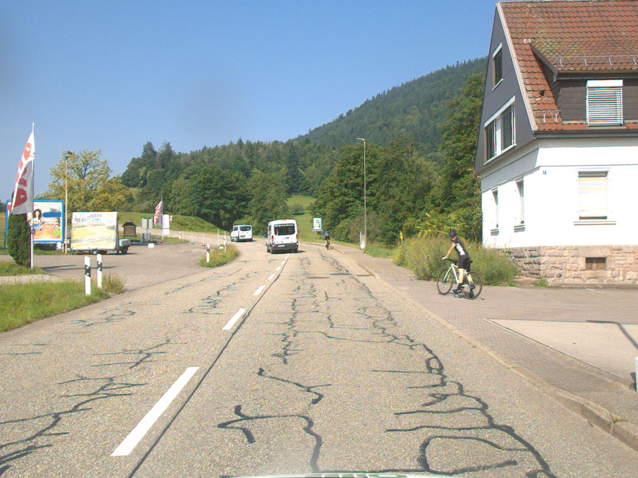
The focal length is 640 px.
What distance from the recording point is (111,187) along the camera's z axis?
77.2m

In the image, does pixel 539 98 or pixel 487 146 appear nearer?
pixel 539 98

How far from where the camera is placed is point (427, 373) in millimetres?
7215

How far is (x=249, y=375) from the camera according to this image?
7.07 metres

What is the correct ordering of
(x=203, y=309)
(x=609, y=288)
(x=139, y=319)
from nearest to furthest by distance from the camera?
(x=139, y=319)
(x=203, y=309)
(x=609, y=288)

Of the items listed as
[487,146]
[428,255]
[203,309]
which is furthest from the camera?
[487,146]

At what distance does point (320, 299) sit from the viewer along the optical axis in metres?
14.7

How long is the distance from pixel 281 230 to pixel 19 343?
3781cm

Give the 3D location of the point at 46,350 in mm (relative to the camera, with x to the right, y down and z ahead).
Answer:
(-3763, 1464, 8909)

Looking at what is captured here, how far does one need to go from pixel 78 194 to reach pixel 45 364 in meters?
67.2

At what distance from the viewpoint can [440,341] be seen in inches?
365

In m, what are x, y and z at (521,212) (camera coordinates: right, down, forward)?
(7.74, -0.97, 24.56)

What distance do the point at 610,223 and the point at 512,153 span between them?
4808 mm

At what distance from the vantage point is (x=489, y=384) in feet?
21.9

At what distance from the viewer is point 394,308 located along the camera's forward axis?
13104mm

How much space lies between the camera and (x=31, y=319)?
12421mm

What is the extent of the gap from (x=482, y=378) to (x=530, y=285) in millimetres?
13963

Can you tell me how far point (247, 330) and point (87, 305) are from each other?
615 centimetres

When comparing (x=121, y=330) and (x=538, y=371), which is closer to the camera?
(x=538, y=371)

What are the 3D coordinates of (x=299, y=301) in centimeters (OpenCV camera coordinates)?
(-42, 132, 1418)

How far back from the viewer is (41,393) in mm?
6452

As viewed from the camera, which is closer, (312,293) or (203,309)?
(203,309)

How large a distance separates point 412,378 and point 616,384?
203 centimetres
